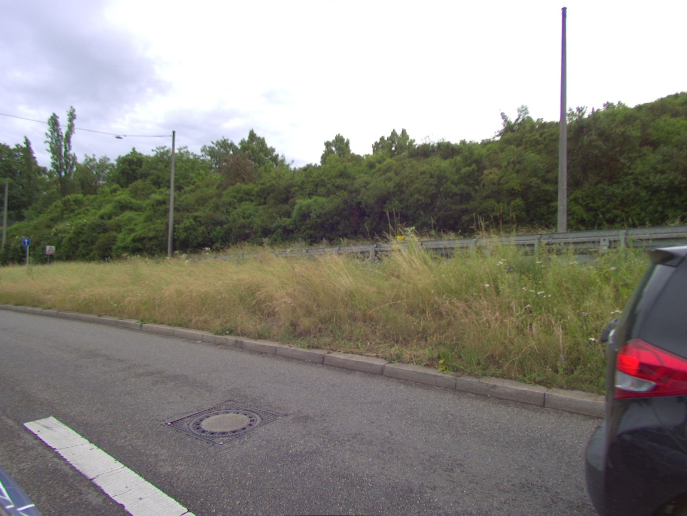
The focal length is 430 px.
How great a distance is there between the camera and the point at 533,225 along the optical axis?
22400 mm

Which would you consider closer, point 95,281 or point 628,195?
point 95,281

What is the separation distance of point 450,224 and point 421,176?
506 cm

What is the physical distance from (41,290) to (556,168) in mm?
23144

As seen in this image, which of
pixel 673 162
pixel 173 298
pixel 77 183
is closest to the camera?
pixel 173 298

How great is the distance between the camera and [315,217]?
3012cm

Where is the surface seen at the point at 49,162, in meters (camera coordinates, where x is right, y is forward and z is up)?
(-45.15, 64.32, 14.25)

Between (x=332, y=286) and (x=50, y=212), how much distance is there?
218 feet

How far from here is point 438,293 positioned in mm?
7071

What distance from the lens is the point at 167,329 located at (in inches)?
345

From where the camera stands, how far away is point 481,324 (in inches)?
210

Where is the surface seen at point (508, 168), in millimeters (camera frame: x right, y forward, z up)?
(8921, 23427, 4684)

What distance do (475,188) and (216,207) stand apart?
22.1 meters

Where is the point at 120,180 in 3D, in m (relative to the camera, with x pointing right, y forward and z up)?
(-36.11, 68.05, 12.08)

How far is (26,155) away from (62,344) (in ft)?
273

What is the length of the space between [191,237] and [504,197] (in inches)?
953

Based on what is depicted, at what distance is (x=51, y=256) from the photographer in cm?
4605

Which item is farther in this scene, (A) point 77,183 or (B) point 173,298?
(A) point 77,183

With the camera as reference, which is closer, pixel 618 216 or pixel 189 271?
pixel 189 271

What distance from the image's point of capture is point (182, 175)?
2081 inches

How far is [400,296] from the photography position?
715 centimetres

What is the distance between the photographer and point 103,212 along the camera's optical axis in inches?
1863

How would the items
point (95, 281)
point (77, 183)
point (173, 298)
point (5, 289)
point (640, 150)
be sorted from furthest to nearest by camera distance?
point (77, 183), point (640, 150), point (5, 289), point (95, 281), point (173, 298)
